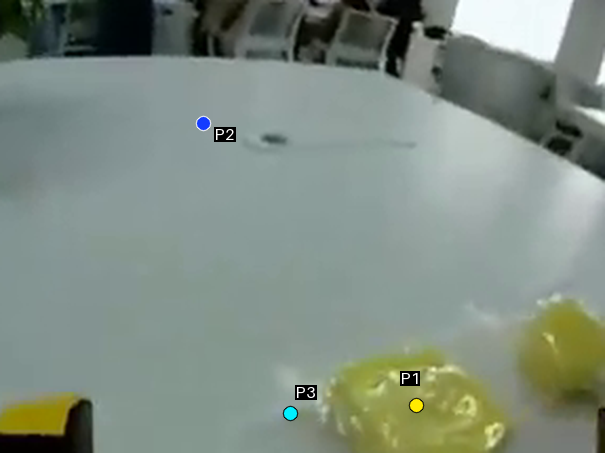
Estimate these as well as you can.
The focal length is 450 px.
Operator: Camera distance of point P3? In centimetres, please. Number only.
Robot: 24.4
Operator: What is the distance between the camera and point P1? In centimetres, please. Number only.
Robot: 21.3
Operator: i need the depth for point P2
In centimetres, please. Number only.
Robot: 63.5
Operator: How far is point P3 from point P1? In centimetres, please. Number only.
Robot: 7.4
